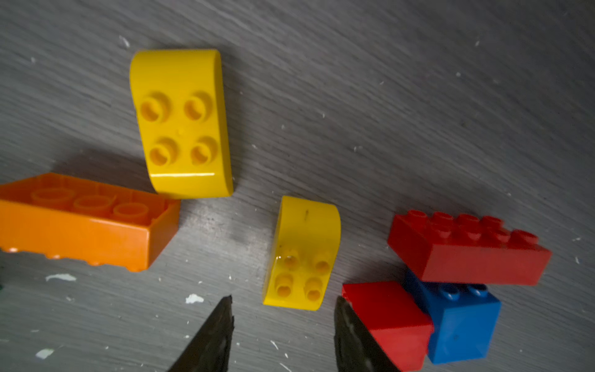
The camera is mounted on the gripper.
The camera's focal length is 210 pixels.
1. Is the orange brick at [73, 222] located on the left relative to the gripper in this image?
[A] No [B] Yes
B
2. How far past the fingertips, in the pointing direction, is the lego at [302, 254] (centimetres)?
1.8 cm
